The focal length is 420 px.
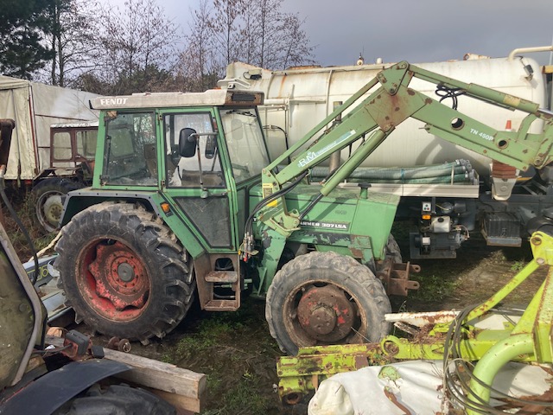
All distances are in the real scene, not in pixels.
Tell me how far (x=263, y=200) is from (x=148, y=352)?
5.97 feet

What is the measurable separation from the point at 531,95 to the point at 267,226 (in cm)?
389

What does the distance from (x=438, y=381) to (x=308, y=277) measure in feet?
4.70

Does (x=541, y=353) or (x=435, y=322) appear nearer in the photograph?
(x=541, y=353)

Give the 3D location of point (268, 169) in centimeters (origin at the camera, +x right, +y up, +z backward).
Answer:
(-7, 34, -377)

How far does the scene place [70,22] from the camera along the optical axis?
14.1 meters

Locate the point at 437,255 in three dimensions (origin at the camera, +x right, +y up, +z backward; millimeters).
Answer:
(2135, -635, -5590)

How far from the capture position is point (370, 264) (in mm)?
3744

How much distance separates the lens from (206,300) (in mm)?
3922

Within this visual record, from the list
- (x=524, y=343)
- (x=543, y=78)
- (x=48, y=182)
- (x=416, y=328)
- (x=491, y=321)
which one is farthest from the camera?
(x=48, y=182)

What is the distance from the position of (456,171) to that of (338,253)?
7.62 feet

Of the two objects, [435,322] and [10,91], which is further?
[10,91]

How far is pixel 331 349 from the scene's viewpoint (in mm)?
2895

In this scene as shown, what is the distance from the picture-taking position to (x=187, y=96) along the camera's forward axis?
372 centimetres

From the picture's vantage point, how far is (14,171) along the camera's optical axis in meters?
9.37

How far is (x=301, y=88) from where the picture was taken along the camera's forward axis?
6.08 m

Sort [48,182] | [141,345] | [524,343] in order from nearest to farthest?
1. [524,343]
2. [141,345]
3. [48,182]

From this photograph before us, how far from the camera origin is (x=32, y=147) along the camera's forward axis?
928 cm

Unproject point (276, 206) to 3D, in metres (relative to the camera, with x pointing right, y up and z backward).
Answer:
(0.00, 0.01, -3.88)

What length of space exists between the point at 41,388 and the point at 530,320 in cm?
234

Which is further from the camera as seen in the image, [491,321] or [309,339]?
[309,339]

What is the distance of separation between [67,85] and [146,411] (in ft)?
51.1

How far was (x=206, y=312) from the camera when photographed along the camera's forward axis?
4.69 metres
